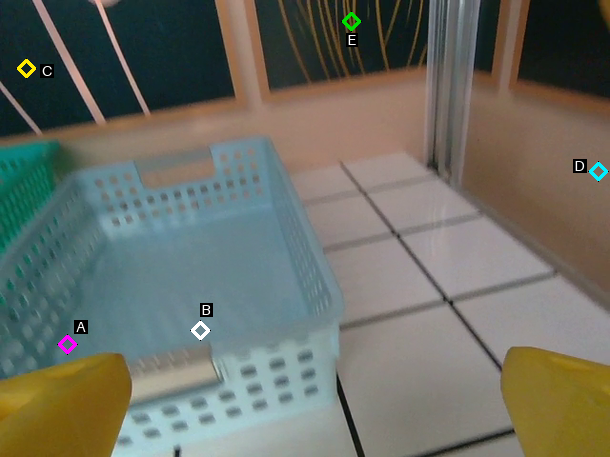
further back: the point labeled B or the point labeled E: the point labeled E
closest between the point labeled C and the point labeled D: the point labeled D
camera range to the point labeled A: 0.288 m
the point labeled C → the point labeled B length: 0.360 m
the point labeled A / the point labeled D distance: 0.456 m
